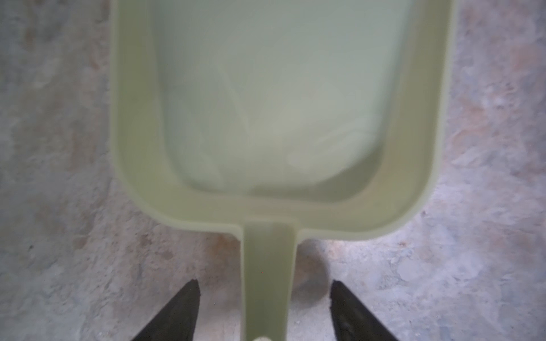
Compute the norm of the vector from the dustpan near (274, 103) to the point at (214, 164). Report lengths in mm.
about 39mm
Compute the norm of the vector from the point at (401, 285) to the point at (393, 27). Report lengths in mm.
about 117mm
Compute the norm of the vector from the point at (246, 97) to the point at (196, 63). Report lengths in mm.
about 26mm
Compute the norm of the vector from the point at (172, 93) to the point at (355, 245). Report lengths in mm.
about 113mm
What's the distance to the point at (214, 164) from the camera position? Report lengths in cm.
about 9.2cm
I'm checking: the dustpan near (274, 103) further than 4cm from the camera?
yep
